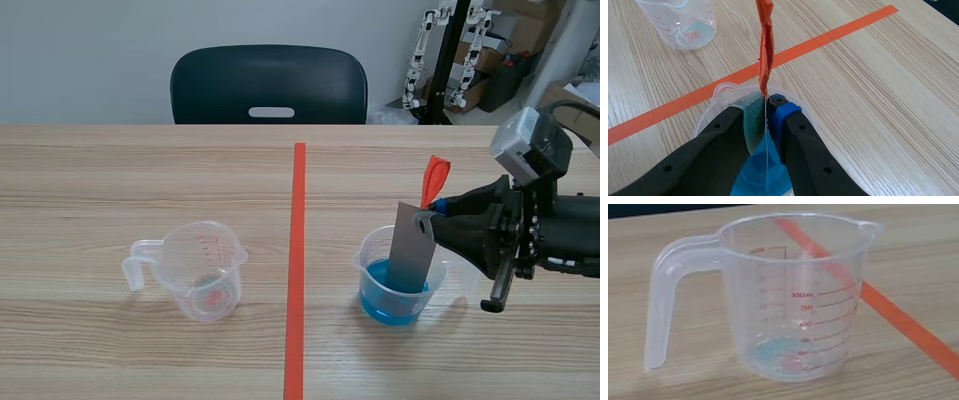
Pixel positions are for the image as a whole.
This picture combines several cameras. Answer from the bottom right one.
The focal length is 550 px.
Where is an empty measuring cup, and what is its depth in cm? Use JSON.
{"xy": [782, 293], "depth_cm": 29.9}
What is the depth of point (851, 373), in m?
0.357
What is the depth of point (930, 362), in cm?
36.4
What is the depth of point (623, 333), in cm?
41.1
